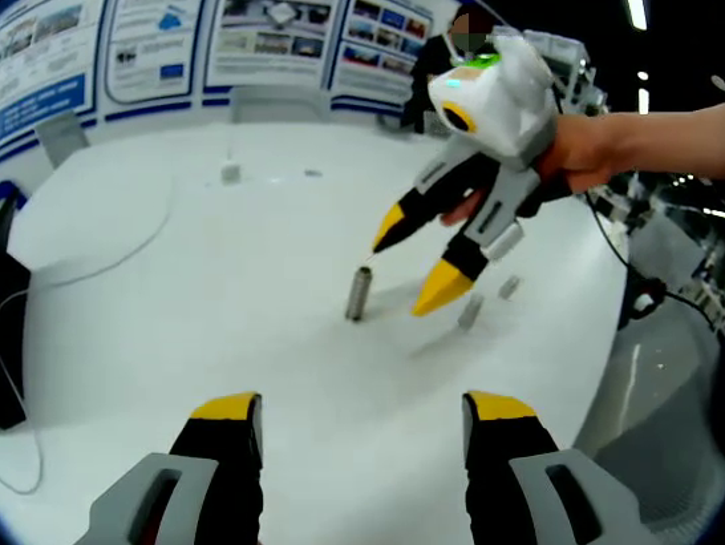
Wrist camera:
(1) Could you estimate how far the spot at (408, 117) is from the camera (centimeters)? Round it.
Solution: 147
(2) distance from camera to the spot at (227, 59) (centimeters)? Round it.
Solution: 138
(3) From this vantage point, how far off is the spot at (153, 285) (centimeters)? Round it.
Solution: 23
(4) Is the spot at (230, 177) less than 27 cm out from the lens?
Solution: no
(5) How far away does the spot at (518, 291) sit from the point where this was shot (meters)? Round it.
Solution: 0.36
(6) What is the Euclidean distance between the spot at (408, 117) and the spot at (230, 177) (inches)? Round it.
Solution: 54
